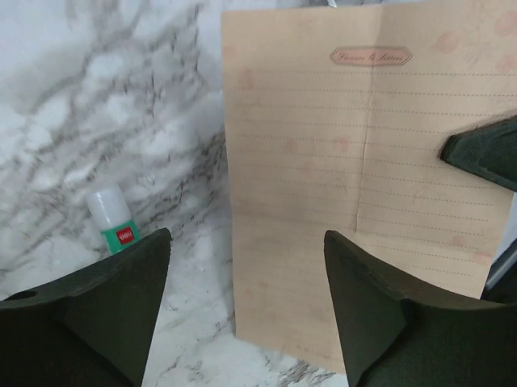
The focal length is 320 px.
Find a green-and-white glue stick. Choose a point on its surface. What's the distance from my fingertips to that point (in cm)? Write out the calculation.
Where the fingertips would meet: pixel (246, 237), depth ≈ 14.9 cm
Green-and-white glue stick: pixel (107, 203), depth ≈ 17.8 cm
Ahead = object depth - fingertip depth = 17.8 - 14.9 = 2.9 cm
Right of the fingertips ≈ -8.0 cm
Down from the fingertips ≈ -1.5 cm
Straight-line distance = √(ahead² + right² + down²) = √(2.9² + (-8.0)² + (-1.5)²) = 8.6 cm
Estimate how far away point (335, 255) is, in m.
0.128
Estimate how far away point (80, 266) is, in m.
0.191
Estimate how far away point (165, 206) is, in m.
0.209
